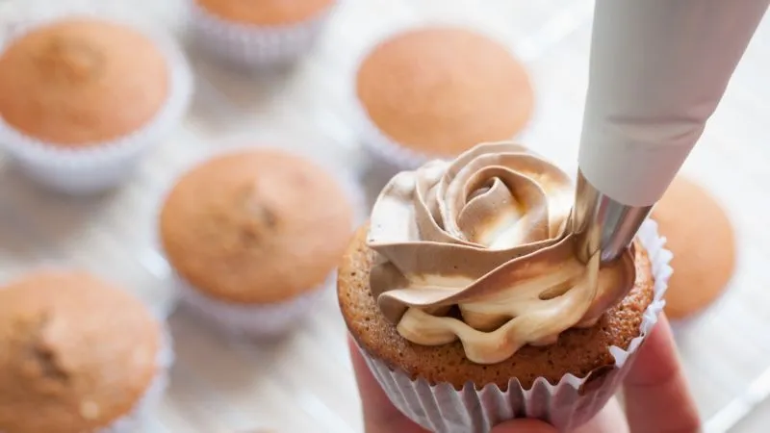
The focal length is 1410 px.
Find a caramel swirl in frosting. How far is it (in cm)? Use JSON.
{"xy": [487, 254], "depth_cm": 30.6}
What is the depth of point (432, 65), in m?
0.466
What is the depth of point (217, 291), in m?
0.425
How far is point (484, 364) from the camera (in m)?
0.311
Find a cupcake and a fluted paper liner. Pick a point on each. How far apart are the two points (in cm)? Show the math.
Cupcake: pixel (254, 238), depth ≈ 42.7 cm
Fluted paper liner: pixel (269, 312), depth ≈ 43.0 cm
Offset across the image ≈ 2.3 cm
Depth offset = 43.0 - 42.7 = 0.3 cm
Total distance = √(offset across the image² + depth offset²) = √(2.3² + 0.3²) = 2.3 cm
